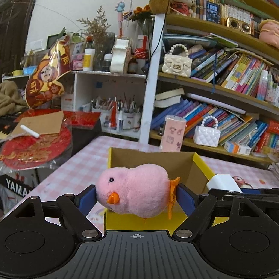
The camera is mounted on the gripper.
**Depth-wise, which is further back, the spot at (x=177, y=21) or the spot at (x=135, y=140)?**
The spot at (x=135, y=140).

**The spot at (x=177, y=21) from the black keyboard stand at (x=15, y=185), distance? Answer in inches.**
52.2 inches.

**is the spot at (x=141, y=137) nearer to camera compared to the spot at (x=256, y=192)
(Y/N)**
N.

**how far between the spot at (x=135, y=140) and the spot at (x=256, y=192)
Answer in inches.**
26.7 inches.

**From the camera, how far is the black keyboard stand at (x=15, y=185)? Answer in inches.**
31.4 inches.

